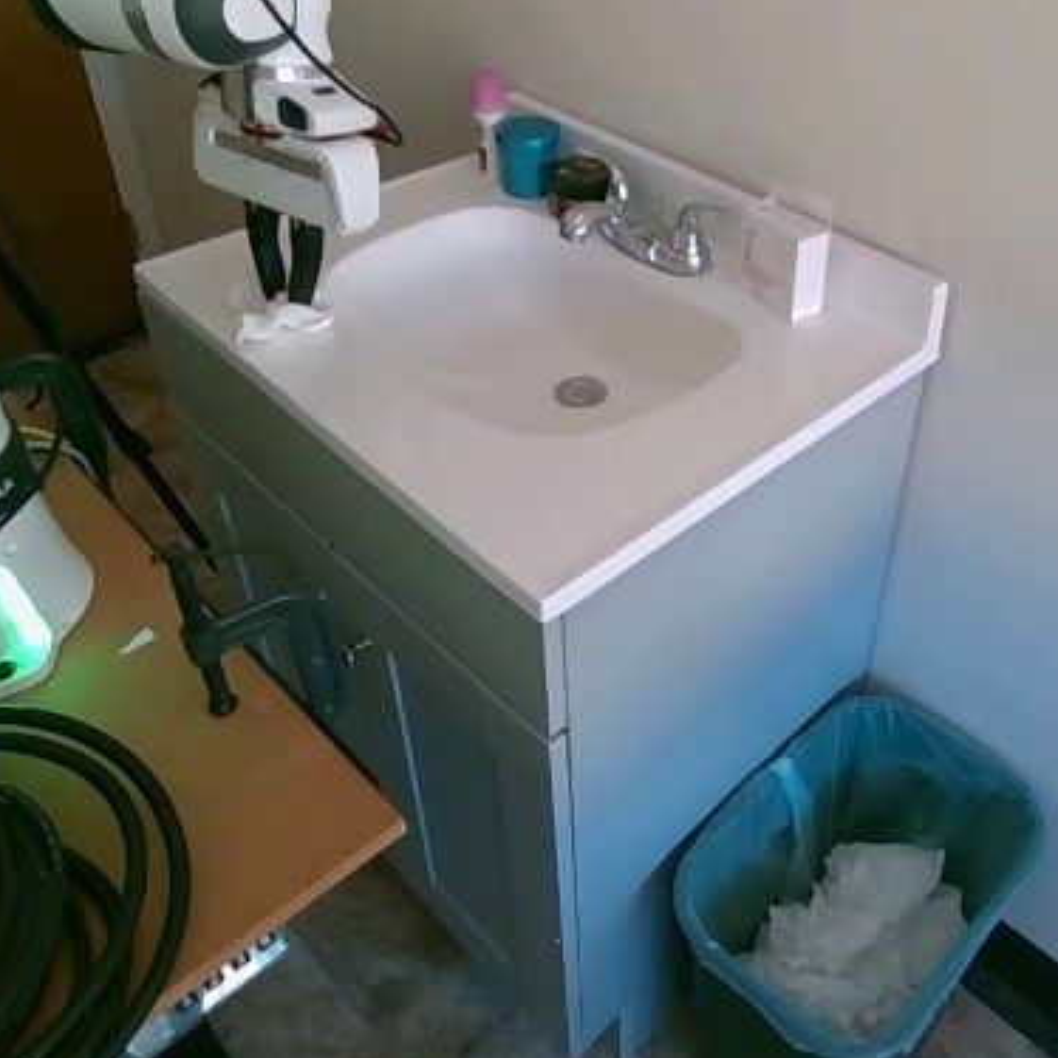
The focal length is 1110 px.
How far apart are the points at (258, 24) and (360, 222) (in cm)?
17.0
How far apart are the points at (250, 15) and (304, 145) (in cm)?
11.3
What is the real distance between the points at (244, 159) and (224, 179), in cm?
3.8
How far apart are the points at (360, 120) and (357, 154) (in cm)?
2.7
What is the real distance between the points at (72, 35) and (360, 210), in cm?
23.5
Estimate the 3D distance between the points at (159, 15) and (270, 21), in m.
0.076
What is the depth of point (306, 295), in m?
0.981
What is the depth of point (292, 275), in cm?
96.9
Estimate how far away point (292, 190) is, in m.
0.922
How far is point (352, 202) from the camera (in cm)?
89.9
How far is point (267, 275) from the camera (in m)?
0.999
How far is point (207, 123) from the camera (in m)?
0.957
